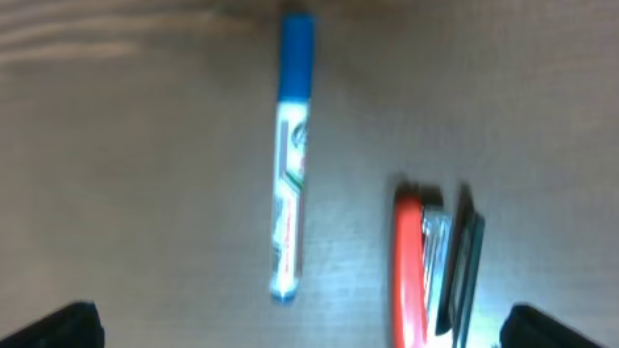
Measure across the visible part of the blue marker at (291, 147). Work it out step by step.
True span ≈ 13.8 cm
Edge pixels: (282, 302), (299, 14)
Span in pixels = √((299 − 282)² + (302 − 14)²) = 289 px
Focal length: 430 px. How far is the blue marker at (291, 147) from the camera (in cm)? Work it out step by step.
Distance from the camera = focal length × true span / span in pixels = 430 × 13.8 / 289 = 20.5 cm
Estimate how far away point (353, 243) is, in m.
0.221
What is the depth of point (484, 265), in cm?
21.4
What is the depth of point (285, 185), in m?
0.203
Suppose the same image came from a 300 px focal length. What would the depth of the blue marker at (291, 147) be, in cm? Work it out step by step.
Distance from the camera = focal length × true span / span in pixels = 300 × 13.8 / 289 = 14.3 cm
